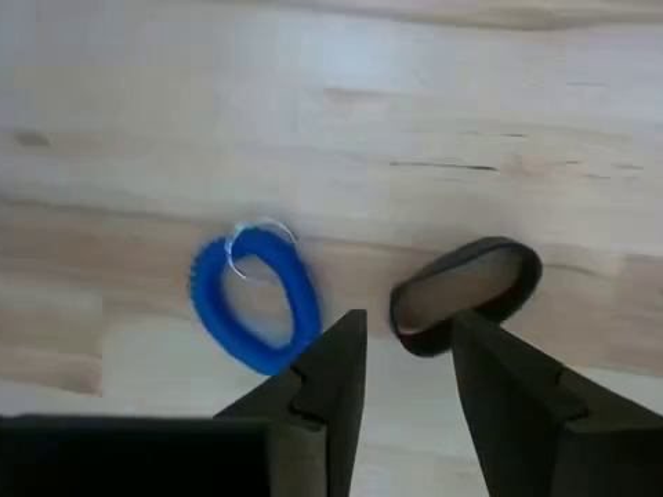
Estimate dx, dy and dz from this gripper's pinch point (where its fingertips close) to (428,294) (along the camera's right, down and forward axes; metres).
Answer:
(0.017, -0.002, 0.055)

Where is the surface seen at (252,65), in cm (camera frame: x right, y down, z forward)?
(-2.8, -6.4, 16.1)

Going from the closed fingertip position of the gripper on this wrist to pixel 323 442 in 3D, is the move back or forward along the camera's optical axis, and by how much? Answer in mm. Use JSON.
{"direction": "back", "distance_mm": 51}

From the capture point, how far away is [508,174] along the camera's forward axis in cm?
15.2

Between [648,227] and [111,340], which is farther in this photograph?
[111,340]

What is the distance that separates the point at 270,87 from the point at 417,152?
0.057 meters

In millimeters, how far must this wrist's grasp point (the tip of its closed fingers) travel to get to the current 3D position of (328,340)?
30

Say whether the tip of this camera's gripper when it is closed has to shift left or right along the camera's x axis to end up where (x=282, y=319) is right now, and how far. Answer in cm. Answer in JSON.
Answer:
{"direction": "left", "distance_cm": 3.8}

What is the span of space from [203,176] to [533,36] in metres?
0.125

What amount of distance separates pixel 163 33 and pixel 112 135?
42 millimetres

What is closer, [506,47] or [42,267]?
[506,47]

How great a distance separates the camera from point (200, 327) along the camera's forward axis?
0.181m

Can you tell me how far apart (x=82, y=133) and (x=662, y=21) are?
0.674 ft

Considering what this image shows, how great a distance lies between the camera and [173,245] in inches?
6.99

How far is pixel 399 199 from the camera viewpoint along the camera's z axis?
0.524 feet

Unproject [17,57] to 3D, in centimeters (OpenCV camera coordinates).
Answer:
(-11.6, -7.1, 17.6)

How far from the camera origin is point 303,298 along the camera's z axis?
0.543ft

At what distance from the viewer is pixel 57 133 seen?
0.178 meters

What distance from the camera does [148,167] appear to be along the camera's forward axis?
174 mm

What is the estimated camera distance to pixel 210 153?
6.65 inches

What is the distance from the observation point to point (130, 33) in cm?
16.7

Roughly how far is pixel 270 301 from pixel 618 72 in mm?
145

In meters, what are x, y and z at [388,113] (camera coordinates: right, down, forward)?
(0.020, -0.047, 0.155)

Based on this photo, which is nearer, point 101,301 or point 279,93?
point 279,93

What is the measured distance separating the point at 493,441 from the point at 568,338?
9.7cm
